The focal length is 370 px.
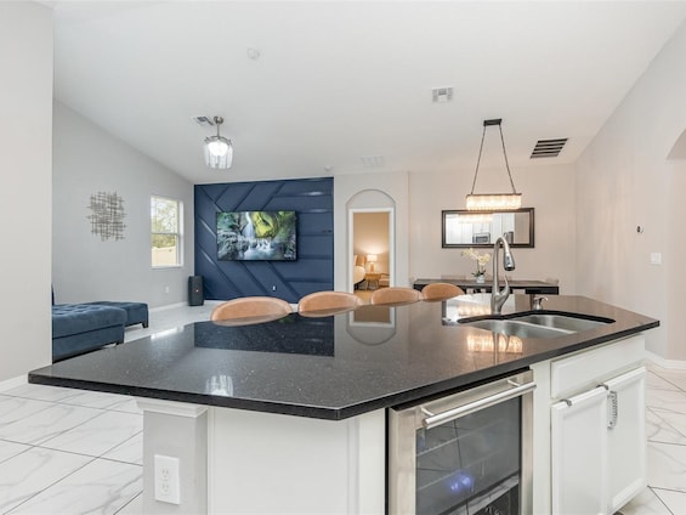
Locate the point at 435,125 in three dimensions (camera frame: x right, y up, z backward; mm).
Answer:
(1303, 1849, -5155)

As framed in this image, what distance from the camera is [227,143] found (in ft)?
15.6

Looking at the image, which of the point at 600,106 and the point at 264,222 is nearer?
the point at 600,106

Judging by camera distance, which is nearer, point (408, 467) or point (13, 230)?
point (408, 467)

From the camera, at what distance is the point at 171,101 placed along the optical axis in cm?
493

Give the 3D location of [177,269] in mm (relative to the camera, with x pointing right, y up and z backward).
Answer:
(-3294, -232, -7507)

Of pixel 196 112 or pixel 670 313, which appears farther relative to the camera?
pixel 196 112

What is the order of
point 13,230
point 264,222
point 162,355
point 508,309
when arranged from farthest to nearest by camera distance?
point 264,222 > point 13,230 > point 508,309 > point 162,355

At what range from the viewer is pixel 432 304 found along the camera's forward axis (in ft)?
7.13

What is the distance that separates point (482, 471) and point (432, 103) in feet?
14.7

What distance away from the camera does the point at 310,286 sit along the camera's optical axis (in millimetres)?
7440

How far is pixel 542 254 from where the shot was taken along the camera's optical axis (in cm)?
633

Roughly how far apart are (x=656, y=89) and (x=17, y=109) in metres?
5.78

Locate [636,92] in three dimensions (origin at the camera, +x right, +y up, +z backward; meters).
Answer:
(3.25, 1.82, -3.99)

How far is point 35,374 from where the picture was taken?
0.88 m

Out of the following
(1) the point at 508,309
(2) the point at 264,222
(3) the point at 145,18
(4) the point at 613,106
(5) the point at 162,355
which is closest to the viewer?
(5) the point at 162,355

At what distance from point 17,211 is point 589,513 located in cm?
410

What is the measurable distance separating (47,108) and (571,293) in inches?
288

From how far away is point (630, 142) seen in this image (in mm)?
4097

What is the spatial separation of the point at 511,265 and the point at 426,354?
0.93 metres

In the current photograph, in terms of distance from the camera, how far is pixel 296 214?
7.44 metres

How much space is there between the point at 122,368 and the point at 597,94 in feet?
17.6

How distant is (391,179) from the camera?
6.86 meters
